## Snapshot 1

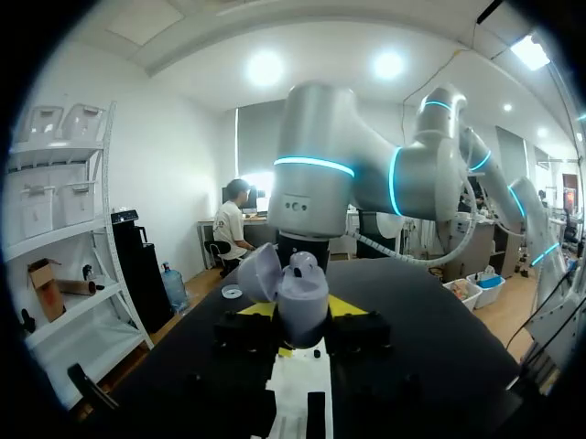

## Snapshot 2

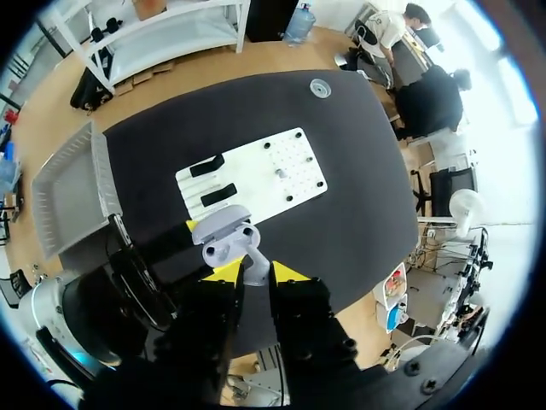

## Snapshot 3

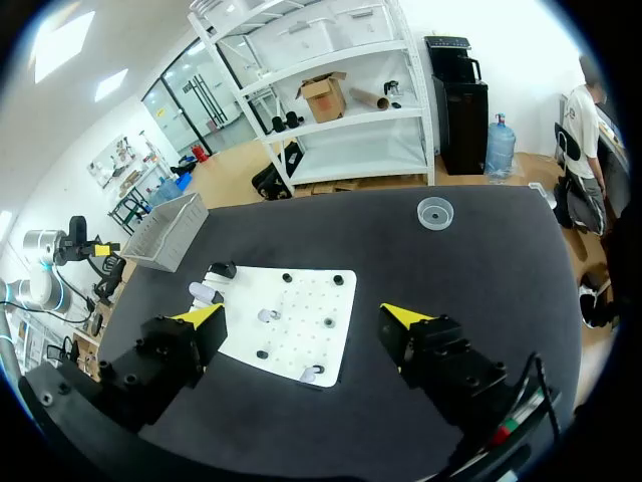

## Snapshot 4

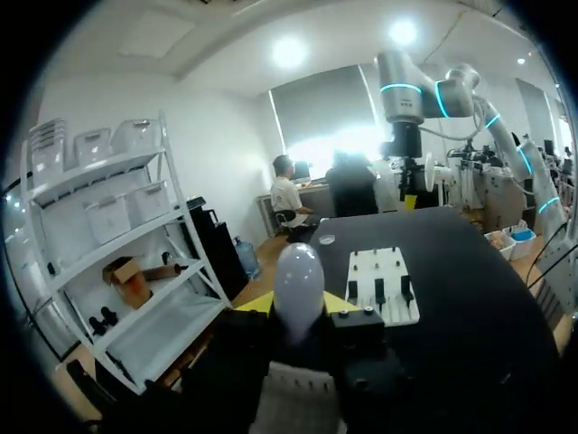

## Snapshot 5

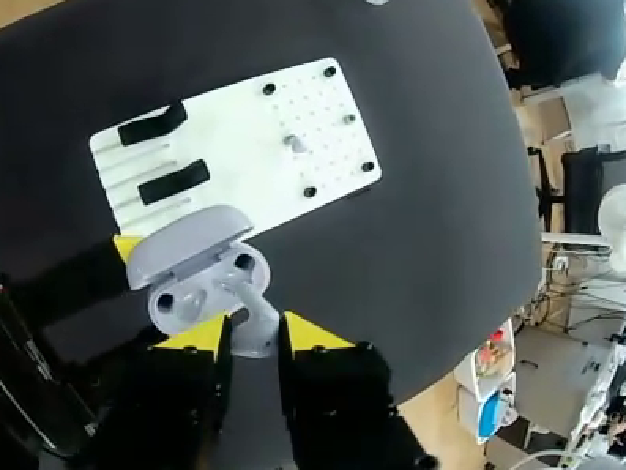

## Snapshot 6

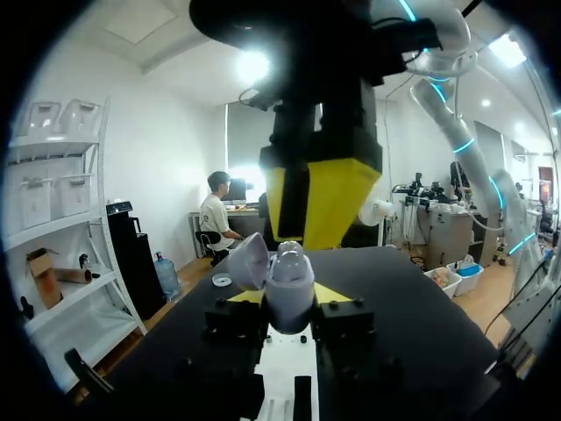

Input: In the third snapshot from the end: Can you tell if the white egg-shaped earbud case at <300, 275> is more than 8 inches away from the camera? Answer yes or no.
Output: No.
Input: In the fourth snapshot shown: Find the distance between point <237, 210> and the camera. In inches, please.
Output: Roughly 93.5 inches from the viewpoint.
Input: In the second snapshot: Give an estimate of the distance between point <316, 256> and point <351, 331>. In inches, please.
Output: My estimate is 55.2 inches.
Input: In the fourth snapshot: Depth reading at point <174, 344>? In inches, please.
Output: Point <174, 344> sits about 37.1 inches away.
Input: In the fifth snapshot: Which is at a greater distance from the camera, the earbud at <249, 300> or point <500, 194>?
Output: Point <500, 194> is further.
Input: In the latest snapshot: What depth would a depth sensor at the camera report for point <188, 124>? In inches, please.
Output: Close to 84.4 inches.
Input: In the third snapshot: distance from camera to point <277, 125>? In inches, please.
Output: That's 53.4 inches.
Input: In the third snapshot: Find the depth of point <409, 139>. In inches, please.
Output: 58.7 inches from the camera.
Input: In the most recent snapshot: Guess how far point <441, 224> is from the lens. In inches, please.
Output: Estimated at 53.3 inches.
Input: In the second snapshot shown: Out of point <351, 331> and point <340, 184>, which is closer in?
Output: Point <340, 184>, by the look of it.
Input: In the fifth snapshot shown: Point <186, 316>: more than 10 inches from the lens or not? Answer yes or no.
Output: No.
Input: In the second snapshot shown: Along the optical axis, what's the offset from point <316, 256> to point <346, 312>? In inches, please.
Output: It's 28.4 inches deeper.
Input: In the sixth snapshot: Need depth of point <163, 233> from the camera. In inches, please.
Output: 71.4 inches or so.
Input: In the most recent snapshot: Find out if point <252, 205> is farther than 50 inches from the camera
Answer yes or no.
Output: Yes.
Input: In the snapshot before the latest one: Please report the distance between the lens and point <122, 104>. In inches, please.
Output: 11.1 inches.
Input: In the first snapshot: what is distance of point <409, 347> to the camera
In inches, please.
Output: It's about 9.6 inches away.
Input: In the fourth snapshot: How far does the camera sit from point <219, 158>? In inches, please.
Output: It's about 83.8 inches away.
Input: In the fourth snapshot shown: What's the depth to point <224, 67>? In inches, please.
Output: Maybe 62.0 inches.
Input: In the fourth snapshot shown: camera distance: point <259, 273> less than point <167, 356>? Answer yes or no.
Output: No.
